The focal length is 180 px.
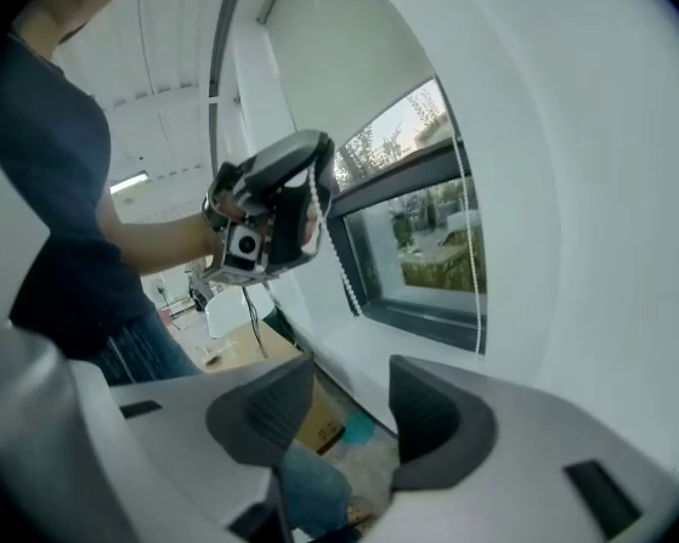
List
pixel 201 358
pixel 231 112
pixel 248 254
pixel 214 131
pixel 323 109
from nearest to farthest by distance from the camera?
pixel 248 254, pixel 323 109, pixel 201 358, pixel 231 112, pixel 214 131

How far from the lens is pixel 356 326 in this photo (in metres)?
0.956

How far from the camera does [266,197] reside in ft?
0.568

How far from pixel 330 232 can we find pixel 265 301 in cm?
111.9

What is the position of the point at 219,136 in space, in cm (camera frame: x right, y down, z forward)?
(-163.4, -178.1, 186.9)

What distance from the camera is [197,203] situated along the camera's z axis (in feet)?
12.238

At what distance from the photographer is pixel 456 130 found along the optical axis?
33.0 centimetres

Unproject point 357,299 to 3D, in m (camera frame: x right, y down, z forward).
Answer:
(0.104, 0.162, 1.041)

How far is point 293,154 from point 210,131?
9.383 feet

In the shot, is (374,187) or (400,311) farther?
(400,311)

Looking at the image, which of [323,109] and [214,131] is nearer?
[323,109]

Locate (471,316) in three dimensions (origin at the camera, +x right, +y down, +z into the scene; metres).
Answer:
(0.541, 0.189, 0.638)

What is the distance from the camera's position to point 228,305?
1805 millimetres

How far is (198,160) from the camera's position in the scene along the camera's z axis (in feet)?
7.886

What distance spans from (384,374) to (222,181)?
0.702 m

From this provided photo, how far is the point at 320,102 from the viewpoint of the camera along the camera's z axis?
0.585 m

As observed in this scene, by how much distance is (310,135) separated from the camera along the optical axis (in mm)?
118

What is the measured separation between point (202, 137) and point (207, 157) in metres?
0.535

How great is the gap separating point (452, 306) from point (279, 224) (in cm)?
85.7

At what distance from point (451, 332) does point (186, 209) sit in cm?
556.5

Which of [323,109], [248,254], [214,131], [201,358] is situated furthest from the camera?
[214,131]

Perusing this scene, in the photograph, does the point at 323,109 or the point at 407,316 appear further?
the point at 407,316

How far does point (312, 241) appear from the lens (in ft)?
0.589
